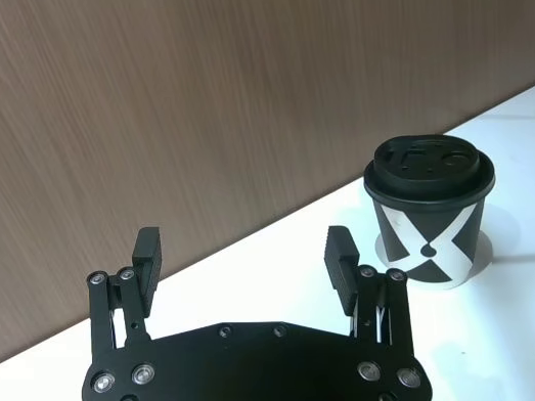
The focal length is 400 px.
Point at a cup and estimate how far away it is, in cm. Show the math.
Pixel: (429, 183)
Edges: (368, 193), (480, 222)
Size in pixels = sqrt((480 - 368)**2 + (222 - 193)**2) = 116 px
Real size ~ 8.2 cm
Distance from the camera = focal length * real size / size in pixels = 400 * 8.2 / 116 = 28.3 cm
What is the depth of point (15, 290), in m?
0.366
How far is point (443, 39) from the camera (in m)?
0.499
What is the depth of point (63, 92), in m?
0.335
